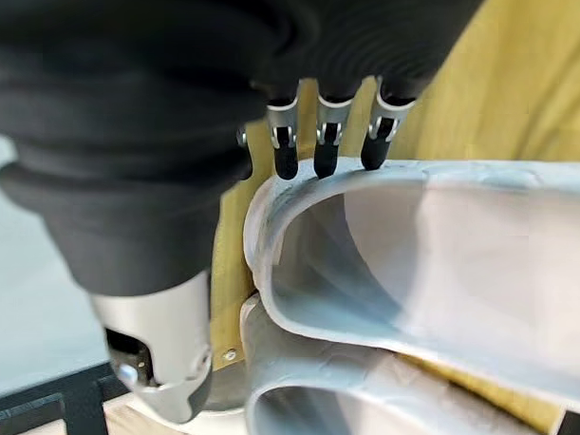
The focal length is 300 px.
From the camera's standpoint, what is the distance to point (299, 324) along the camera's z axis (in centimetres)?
14.2

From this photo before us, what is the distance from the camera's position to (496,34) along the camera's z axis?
143mm

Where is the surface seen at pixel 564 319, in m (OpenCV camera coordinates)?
(0.125, 0.047, 0.140)

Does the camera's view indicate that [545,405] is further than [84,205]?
Yes

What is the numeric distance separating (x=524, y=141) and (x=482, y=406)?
0.173 metres

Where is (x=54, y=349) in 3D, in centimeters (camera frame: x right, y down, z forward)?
(-16.0, 9.0, 18.8)

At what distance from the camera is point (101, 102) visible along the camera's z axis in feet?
0.125

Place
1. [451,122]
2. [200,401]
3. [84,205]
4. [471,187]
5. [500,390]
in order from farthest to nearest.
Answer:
[500,390] > [451,122] > [471,187] > [200,401] > [84,205]

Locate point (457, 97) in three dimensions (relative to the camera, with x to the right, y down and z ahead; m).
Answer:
(0.084, -0.061, 0.161)

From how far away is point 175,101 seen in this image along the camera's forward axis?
0.142 ft

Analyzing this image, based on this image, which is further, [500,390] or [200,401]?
[500,390]

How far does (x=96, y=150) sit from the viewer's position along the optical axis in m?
0.041

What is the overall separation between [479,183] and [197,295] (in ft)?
0.433

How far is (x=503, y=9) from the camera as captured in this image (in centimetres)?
13.9

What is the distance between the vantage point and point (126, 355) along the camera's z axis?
0.057 meters

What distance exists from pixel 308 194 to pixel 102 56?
9.7 cm

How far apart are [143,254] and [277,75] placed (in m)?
0.045

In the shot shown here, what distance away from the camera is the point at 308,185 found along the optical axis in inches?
5.22

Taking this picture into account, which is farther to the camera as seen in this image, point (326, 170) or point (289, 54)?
point (326, 170)

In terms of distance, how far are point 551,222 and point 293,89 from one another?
12.5cm

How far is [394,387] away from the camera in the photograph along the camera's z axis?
0.191 m

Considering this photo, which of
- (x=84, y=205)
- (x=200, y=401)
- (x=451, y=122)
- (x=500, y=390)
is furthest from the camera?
(x=500, y=390)
